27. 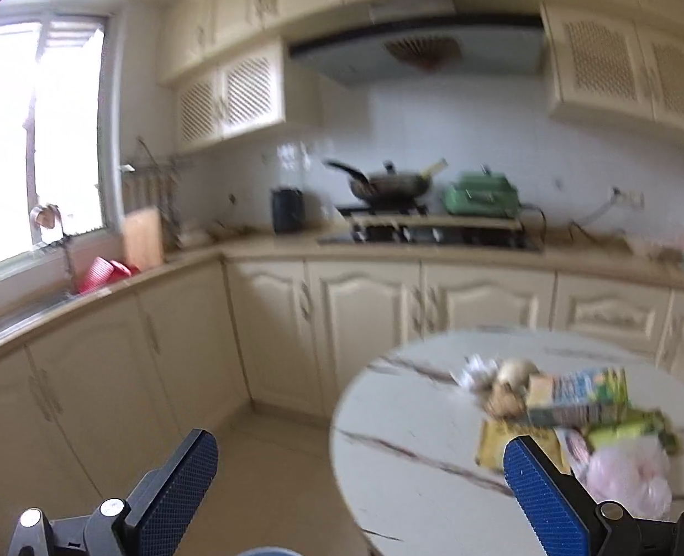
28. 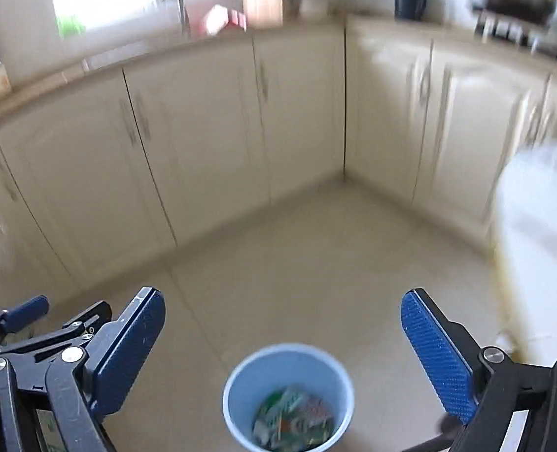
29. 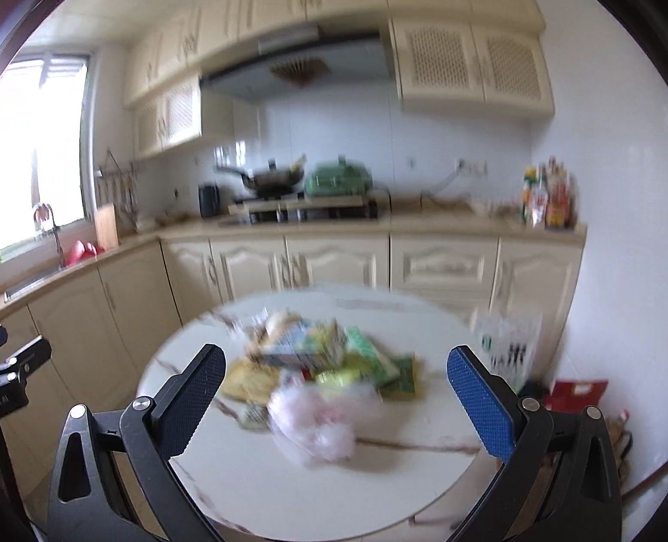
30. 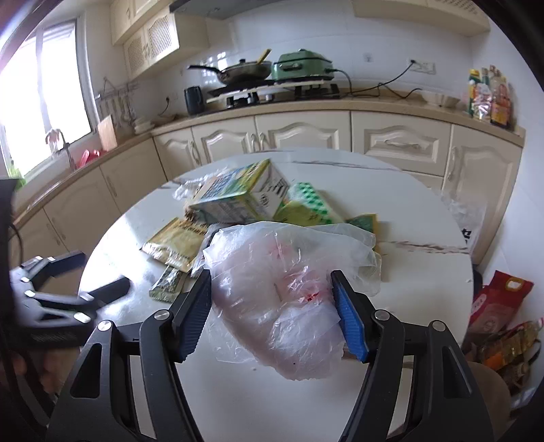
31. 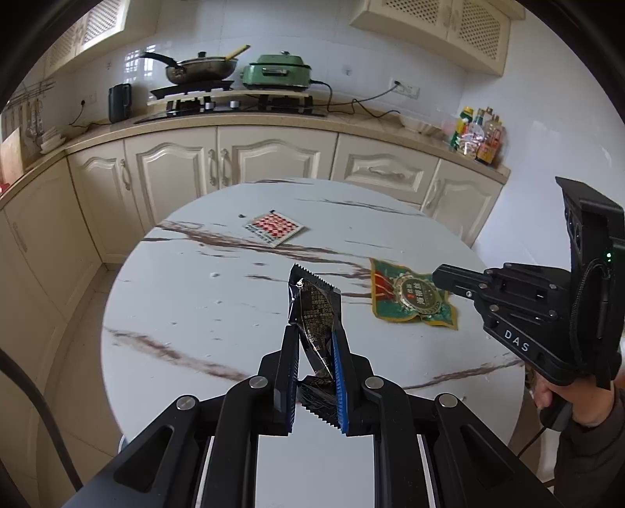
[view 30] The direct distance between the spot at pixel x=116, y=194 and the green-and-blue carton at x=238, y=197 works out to 4 ft.
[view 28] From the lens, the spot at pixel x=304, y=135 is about 4 ft away.
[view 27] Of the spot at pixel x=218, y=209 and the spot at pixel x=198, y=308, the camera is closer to the spot at pixel x=198, y=308.
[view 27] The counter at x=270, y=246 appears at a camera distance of 5 ft.
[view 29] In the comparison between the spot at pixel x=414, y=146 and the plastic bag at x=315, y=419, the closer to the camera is the plastic bag at x=315, y=419.
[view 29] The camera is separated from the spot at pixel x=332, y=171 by 3 ft.
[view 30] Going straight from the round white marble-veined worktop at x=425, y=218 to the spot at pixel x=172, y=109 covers 7 ft.
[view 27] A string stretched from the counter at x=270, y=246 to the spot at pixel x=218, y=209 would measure 3 ft.
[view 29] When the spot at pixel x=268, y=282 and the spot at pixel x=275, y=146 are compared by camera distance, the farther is the spot at pixel x=275, y=146.
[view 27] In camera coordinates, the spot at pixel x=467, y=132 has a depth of 5 ft.
